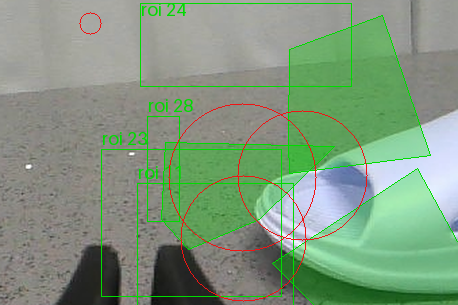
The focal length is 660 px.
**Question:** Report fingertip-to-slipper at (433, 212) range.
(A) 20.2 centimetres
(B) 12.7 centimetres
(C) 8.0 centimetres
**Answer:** A

